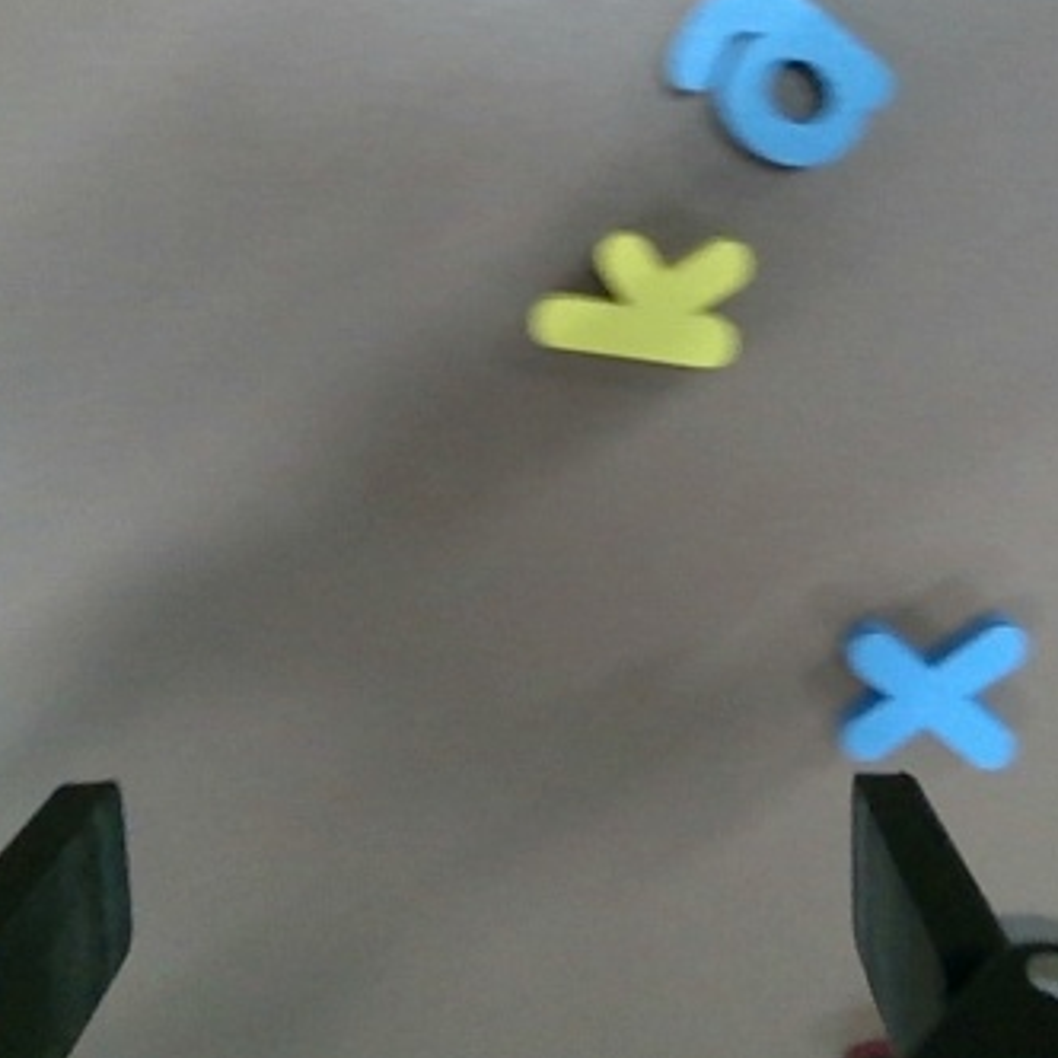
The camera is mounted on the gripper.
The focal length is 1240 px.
Is the blue letter broader than 1 centimetre? Return JSON. -> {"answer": true}
Does the blue letter need to move down or up in the image so that it reaches the blue cross? Return JSON. -> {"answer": "down"}
Which horizontal direction must the blue cross itself travel to be centred in the picture? Return JSON. -> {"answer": "left"}
